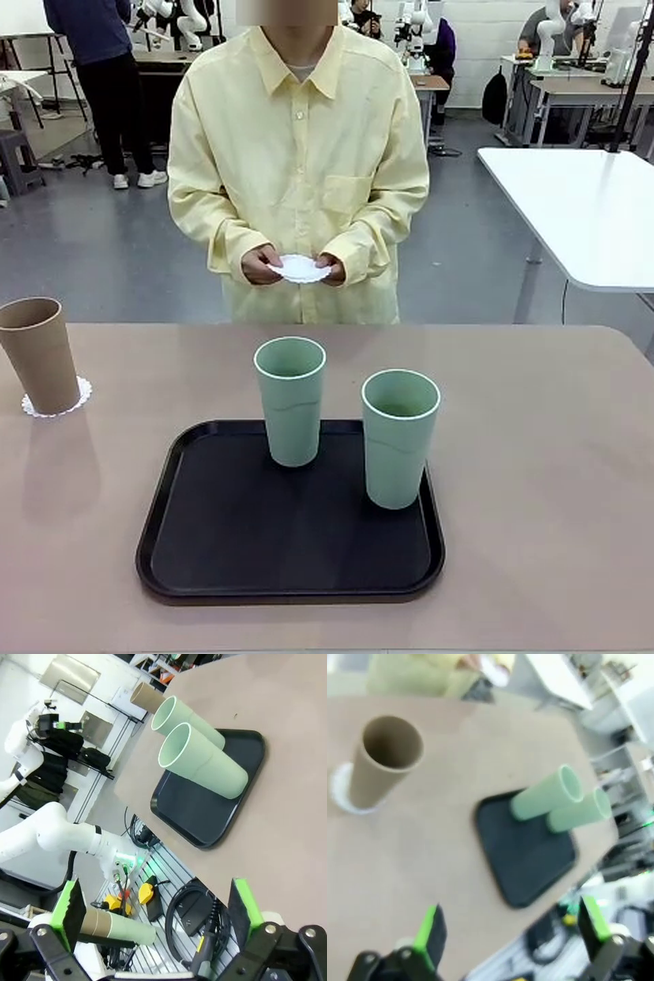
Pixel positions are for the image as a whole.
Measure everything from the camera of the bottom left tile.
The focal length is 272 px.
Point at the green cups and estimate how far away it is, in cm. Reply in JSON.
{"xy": [197, 760], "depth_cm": 42.8}
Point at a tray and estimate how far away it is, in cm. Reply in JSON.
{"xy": [208, 802], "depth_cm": 57.5}
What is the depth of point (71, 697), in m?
3.88
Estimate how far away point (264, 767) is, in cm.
47.2
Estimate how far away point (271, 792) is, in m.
0.44
